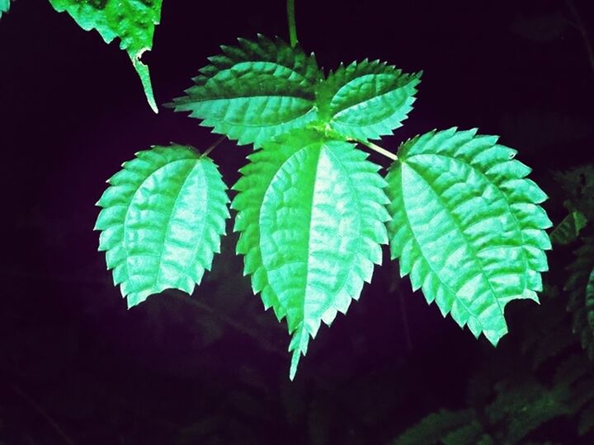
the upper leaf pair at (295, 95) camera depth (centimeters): 35.1
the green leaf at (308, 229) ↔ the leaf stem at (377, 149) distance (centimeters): 3.9
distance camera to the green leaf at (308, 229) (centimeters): 34.5
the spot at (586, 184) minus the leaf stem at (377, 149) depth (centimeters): 6.2
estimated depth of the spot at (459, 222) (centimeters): 35.0
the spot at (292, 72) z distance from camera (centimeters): 34.9
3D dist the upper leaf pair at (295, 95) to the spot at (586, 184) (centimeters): 14.1
